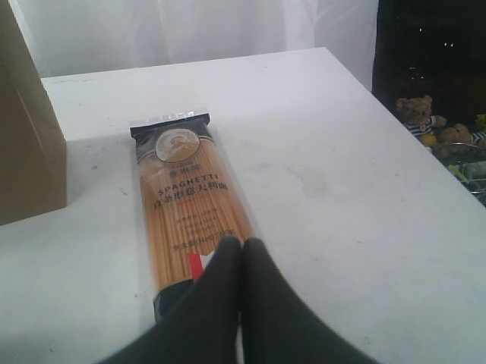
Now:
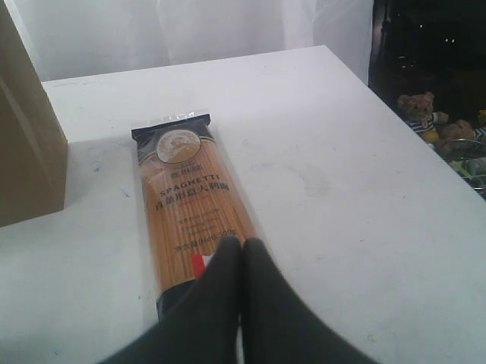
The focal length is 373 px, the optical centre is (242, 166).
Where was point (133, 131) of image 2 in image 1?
[132, 129]
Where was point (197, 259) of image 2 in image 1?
[194, 259]
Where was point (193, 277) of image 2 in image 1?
[190, 277]
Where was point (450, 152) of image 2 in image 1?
[447, 156]
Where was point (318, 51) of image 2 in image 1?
[319, 54]
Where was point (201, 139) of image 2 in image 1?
[200, 139]
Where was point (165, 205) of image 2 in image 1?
[163, 204]
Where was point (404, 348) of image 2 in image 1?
[400, 350]
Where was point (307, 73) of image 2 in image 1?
[307, 75]
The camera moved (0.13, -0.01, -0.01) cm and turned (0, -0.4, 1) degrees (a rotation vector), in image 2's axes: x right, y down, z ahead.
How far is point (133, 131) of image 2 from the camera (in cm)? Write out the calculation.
Match in image 1: (132, 129)
Lens distortion: small
With the camera's turn undone = (132, 129) rotated by (0, 0.4, -1) degrees = (134, 131)
Disparity in x = 134 − 133 = 1 px, too small to triangulate
Estimated depth ≈ 47.0 cm
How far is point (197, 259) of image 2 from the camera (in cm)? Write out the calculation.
Match in image 1: (194, 259)
Lens distortion: small
With the camera's turn undone = (194, 259) rotated by (0, 0.4, -1) degrees = (198, 260)
Disparity in x = 198 − 197 = 1 px, too small to triangulate
Estimated depth ≈ 29.0 cm
